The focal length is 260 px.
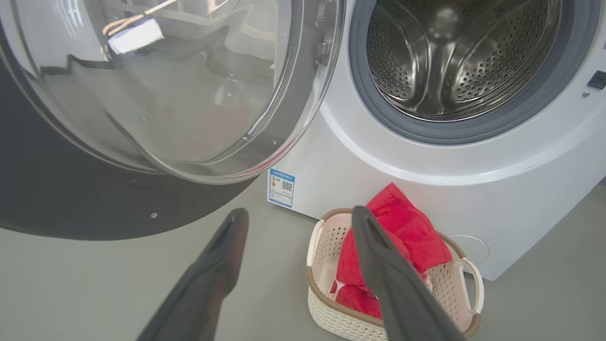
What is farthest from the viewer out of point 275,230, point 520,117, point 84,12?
point 275,230

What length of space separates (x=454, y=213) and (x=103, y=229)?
1.829 feet

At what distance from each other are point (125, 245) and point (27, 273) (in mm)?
189

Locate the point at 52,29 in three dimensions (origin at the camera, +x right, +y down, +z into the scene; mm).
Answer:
(-165, -93, 161)

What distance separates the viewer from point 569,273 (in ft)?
2.034

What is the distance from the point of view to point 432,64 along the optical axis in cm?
70.6

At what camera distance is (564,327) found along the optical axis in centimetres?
50.8

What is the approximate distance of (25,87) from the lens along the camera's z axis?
0.530 ft

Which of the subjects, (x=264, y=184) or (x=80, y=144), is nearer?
(x=80, y=144)

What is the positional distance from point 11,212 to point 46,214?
0.022 m

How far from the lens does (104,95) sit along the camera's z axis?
7.93 inches

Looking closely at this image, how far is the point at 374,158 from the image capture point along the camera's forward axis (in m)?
0.526

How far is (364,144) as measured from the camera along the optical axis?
0.520m

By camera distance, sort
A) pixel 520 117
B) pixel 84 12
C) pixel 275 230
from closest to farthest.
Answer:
pixel 84 12
pixel 520 117
pixel 275 230

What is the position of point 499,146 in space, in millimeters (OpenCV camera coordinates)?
(330, -41, 434)

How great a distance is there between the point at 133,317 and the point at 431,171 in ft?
2.035

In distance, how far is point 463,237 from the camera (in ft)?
1.749

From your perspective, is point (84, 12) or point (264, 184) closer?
point (84, 12)

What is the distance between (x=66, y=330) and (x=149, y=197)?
0.395 meters

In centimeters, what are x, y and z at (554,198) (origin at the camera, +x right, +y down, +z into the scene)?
(42.2, 4.7, 42.6)

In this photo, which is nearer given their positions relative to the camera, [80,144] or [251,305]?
[80,144]

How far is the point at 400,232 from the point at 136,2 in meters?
0.485

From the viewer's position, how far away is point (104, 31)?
184 mm
